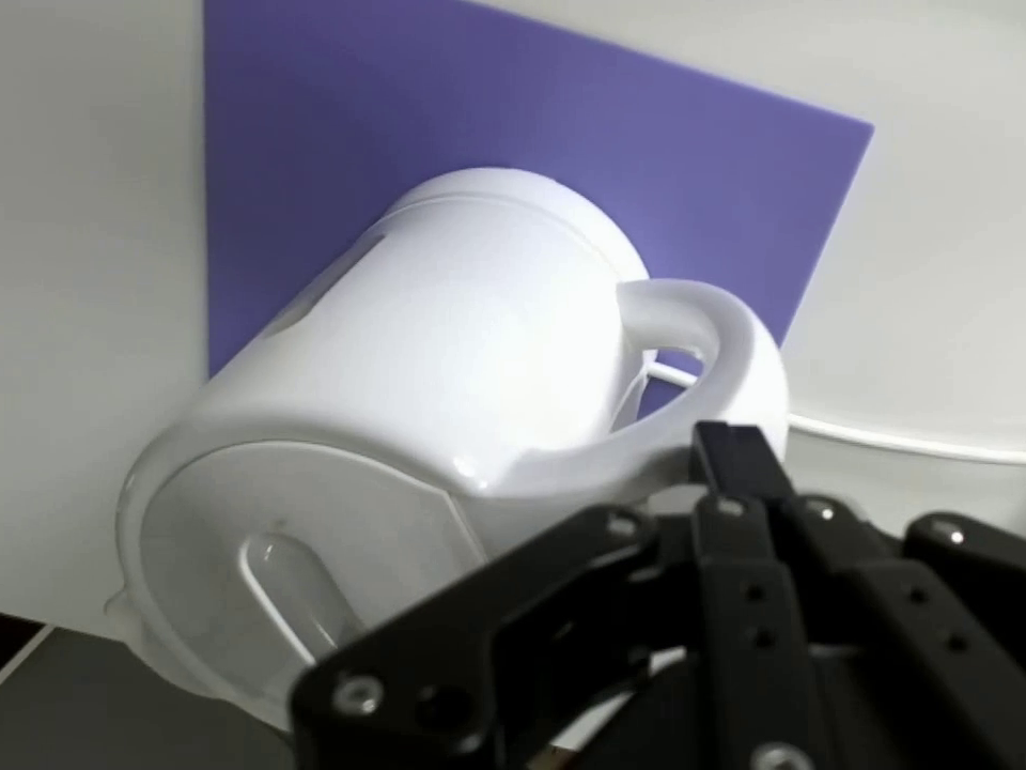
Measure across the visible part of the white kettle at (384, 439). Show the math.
True size ≈ 18.3 cm
Edge pixels: (126, 583), (670, 280)
Size in the image = √((670 - 126)² + (583 - 280)²) = 623 px
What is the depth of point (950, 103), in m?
0.279
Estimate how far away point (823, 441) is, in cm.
35.6
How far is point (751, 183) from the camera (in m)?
0.303
